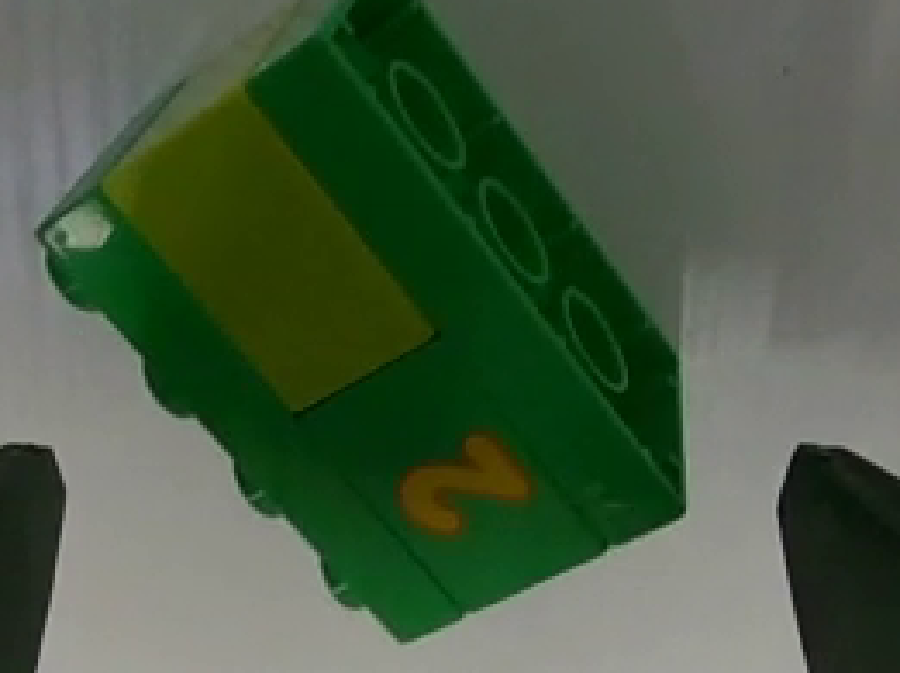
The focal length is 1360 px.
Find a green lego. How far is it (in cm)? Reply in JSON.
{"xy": [339, 264], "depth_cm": 12.9}
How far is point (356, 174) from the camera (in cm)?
12.5
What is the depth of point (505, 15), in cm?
15.1
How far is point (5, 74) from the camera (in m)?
0.162
